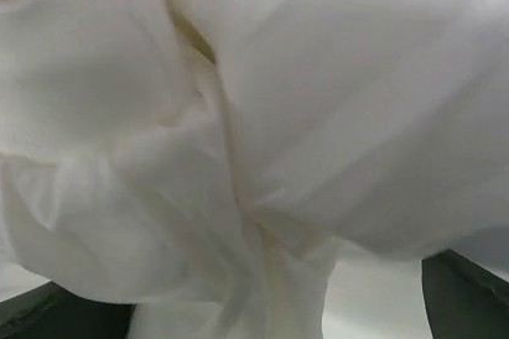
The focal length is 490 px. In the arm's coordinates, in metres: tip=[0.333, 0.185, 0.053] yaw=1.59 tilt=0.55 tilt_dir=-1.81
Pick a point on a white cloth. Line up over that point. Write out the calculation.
White cloth: pixel (437, 61)
Going straight down, the gripper lands at: (278, 257)
Offset right in the image ≈ 0.033 m
Offset up in the image ≈ 0.069 m
Image right, in the arm's axes = (cos(yaw), sin(yaw)) = (cos(1.59), sin(1.59)) = (-0.019, 1.000)
Image up, in the arm's axes = (-sin(yaw), cos(yaw)) = (-1.000, -0.019)
Move = offset right × image right + offset up × image up = 0.033 × (-0.019, 1.000) + 0.069 × (-1.000, -0.019) = (-0.070, 0.032) m
Target = tip + move = (0.333, 0.185) + (-0.070, 0.032) = (0.263, 0.217) m
Distance to move = √((-0.070)² + 0.032²) = 0.077 m
Lined up to begin with (within 0.02 m)? 0.077 ≥ 0.02, so no
